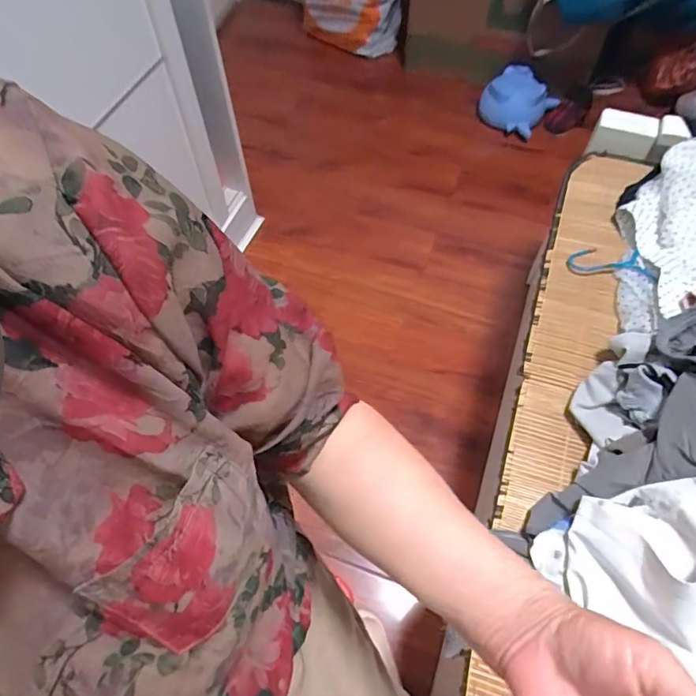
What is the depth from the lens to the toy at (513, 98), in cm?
162.2
